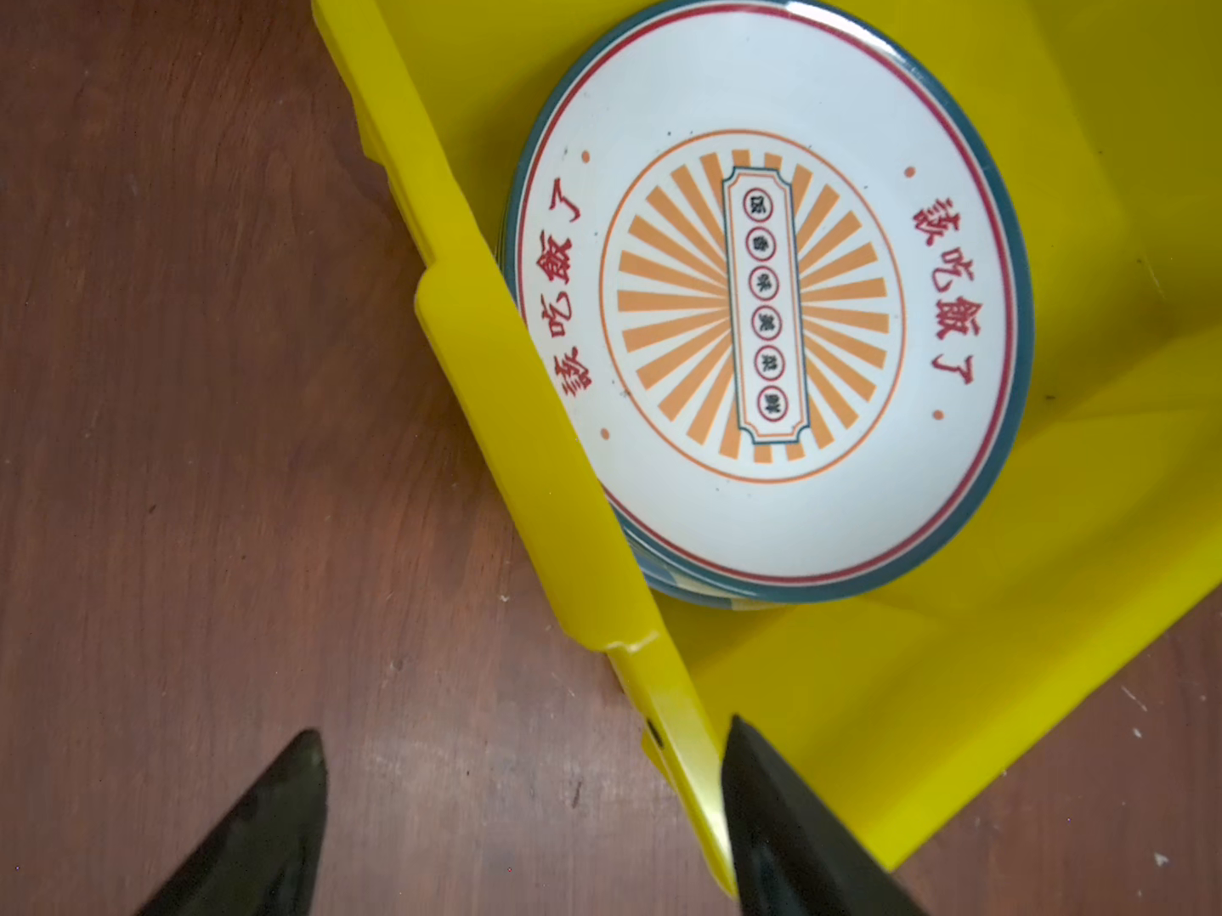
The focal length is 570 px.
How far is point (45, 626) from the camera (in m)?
0.188
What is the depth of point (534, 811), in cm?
21.5
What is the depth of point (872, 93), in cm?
22.2
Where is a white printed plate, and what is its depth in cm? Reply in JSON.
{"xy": [766, 269], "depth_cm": 21.5}
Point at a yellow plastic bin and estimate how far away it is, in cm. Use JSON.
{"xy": [1134, 32], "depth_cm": 27.4}
